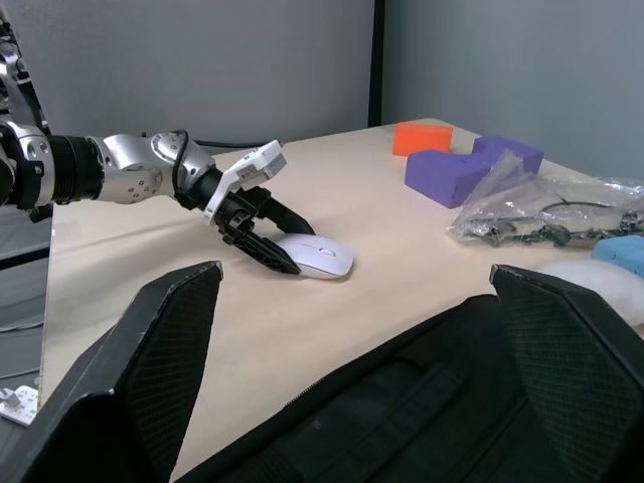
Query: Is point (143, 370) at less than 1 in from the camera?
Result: no
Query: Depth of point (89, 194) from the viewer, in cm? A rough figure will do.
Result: Approximately 36 cm.
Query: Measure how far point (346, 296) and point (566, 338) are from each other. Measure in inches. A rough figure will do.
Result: They're about 13 in apart.
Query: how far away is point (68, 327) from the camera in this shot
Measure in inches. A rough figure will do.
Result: I'd say 14 in.
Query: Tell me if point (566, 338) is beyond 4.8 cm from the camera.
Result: yes
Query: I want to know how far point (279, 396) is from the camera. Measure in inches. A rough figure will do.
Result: Somewhere near 12 in.
